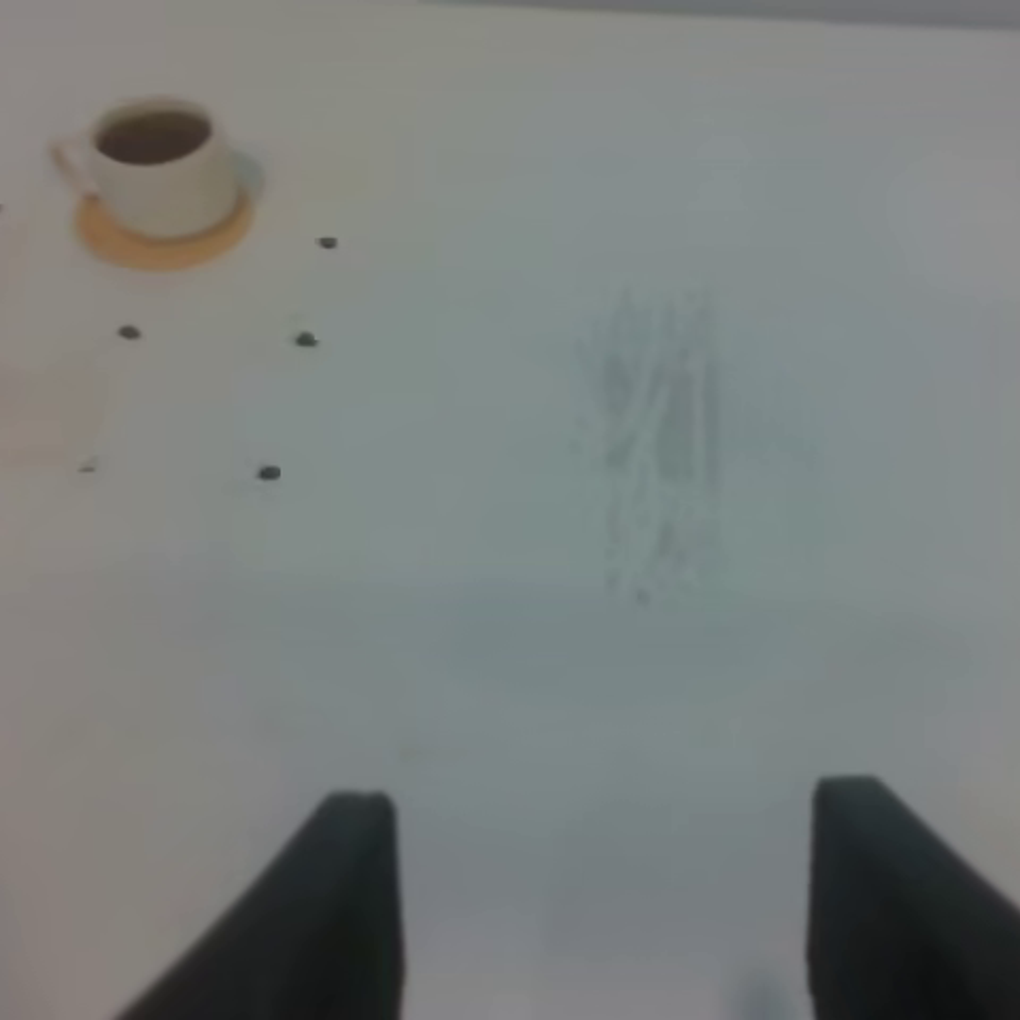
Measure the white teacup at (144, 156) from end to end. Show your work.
True span ≈ 6.1 cm
Edges: (114, 107), (192, 234)
Span in the image = √((192 − 114)² + (234 − 107)²) = 149 px
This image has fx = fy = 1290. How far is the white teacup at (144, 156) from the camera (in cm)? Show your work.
Distance = focal length × true span / span in the image = 1290 × 6.1 / 149 = 52.8 cm
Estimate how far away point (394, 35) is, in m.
0.659
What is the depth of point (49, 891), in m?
0.363
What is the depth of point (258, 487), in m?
0.462
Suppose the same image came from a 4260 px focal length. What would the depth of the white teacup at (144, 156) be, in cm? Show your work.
Distance = focal length × true span / span in the image = 4260 × 6.1 / 149 = 174.4 cm
